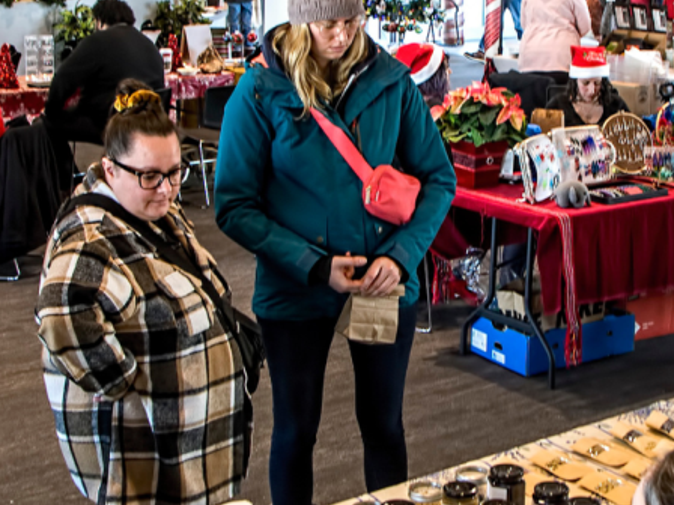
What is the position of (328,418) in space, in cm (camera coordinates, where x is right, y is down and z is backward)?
(-3, 55, -421)

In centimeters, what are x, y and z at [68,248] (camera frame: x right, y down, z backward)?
(-47, -1, -228)

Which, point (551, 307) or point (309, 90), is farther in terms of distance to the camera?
point (551, 307)

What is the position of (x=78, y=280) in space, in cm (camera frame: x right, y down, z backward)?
(-45, 5, -226)

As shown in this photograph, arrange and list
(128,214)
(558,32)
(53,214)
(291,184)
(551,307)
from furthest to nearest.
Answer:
(558,32), (53,214), (551,307), (291,184), (128,214)

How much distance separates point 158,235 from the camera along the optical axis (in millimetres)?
2398

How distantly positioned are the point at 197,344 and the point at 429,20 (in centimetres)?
1191

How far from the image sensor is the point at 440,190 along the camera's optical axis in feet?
9.42

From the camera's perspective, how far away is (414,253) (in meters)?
2.78

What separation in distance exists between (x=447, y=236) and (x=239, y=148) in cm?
211

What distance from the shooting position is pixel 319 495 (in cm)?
359

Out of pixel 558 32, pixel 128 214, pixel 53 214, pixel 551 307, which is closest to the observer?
pixel 128 214

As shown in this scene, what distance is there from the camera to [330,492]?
11.8 ft

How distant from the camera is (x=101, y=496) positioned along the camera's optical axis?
235cm

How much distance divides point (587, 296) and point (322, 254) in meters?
1.90

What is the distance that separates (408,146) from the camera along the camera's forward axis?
2843 millimetres

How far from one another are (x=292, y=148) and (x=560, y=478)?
0.94 m

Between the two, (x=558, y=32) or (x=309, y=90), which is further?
(x=558, y=32)

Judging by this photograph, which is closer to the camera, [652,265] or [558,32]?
[652,265]

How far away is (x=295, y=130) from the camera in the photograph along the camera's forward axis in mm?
2697

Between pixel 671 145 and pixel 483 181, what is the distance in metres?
0.84

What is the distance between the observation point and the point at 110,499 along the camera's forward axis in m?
2.34

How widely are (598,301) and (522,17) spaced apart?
12.0 ft
